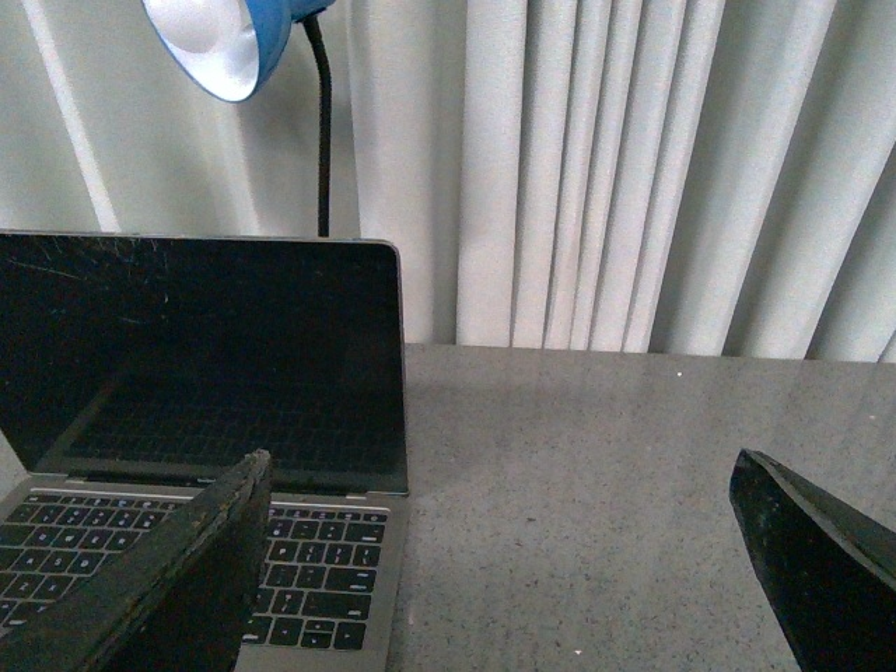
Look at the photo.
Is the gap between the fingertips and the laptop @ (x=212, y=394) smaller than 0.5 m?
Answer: yes
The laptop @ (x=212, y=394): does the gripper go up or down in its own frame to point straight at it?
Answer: down
